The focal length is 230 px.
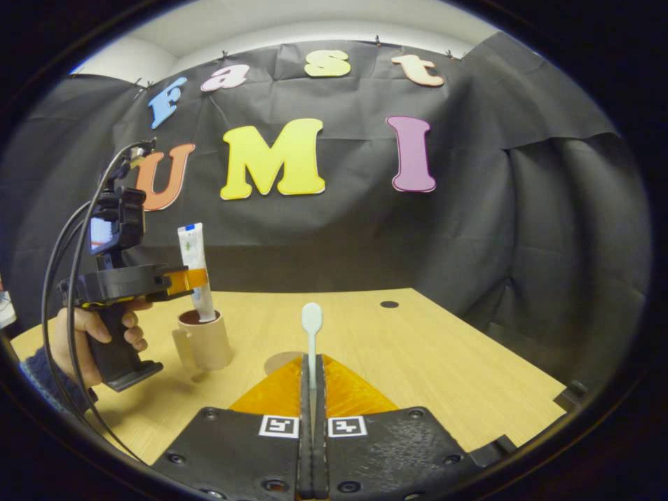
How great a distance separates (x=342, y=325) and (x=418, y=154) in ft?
2.04

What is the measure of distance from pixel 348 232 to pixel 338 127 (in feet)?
1.37

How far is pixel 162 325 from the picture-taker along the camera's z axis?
0.43 m

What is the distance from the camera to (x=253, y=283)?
0.72 metres

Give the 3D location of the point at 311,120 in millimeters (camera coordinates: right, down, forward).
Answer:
(-68, -522, 672)

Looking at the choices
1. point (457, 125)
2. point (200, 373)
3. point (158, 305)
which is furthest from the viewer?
point (457, 125)

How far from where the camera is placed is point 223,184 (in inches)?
27.19

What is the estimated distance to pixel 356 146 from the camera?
2.197 ft

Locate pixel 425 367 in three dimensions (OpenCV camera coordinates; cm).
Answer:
(16.0, 22.2, 31.2)

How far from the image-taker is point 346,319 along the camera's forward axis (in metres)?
0.53

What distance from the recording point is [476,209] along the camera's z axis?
0.67m

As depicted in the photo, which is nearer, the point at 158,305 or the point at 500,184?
the point at 158,305

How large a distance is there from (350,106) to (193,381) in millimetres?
981

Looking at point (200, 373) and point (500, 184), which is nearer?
point (200, 373)

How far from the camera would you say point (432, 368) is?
30.4cm

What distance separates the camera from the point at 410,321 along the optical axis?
0.50m

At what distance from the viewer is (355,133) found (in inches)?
26.37

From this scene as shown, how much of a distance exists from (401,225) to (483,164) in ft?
1.45

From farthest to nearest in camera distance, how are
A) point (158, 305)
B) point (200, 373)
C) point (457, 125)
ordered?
point (457, 125)
point (158, 305)
point (200, 373)

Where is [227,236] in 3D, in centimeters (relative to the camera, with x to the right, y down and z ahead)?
(-35.6, -5.6, 69.5)

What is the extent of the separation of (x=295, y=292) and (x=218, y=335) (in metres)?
0.45

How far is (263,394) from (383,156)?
0.74 m

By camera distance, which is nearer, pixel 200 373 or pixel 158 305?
pixel 200 373
